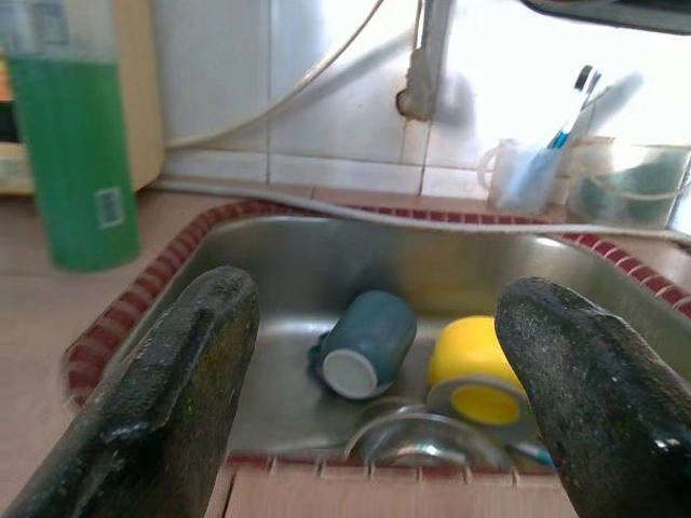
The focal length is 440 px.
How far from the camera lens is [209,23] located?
0.459 m

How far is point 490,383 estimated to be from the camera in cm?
35.4

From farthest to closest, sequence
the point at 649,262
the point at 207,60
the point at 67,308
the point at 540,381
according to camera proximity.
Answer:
the point at 207,60, the point at 649,262, the point at 67,308, the point at 540,381

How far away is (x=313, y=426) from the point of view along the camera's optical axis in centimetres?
40.3

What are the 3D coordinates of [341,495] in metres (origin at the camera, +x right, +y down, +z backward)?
(-0.003, 0.087, -0.157)

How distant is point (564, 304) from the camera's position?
82 mm

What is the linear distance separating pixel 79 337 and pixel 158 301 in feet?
0.214

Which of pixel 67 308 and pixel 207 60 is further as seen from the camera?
pixel 207 60

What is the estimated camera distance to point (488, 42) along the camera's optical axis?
0.475 meters

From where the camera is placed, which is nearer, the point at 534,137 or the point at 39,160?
the point at 39,160

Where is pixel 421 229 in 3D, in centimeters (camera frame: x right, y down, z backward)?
(7.6, -2.9, -46.3)

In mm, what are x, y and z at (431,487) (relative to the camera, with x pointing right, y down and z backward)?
(31, 87, -163)

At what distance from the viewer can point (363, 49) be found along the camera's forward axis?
0.473 metres

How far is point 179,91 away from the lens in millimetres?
483

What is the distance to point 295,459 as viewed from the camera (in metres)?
0.170

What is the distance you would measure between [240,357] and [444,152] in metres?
0.477

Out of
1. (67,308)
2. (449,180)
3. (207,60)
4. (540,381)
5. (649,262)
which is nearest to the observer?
(540,381)

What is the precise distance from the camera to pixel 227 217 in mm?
430

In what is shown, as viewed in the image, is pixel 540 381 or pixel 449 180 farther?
pixel 449 180

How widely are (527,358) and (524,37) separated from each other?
19.25 inches

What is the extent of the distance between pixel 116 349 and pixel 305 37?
37.7 cm

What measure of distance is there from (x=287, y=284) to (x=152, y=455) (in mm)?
425

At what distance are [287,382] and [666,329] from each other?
0.337 m
